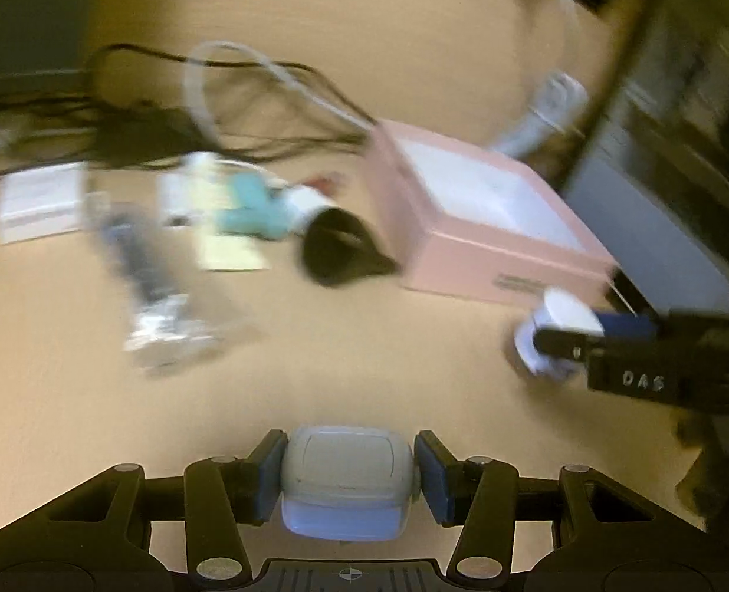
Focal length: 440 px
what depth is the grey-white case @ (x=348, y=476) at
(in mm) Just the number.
116

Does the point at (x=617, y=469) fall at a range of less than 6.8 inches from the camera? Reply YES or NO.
NO

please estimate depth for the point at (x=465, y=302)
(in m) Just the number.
0.347

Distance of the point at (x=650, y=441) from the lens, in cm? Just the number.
29.5

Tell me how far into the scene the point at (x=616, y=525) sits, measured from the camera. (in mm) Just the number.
62

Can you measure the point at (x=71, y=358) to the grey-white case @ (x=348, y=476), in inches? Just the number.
6.6

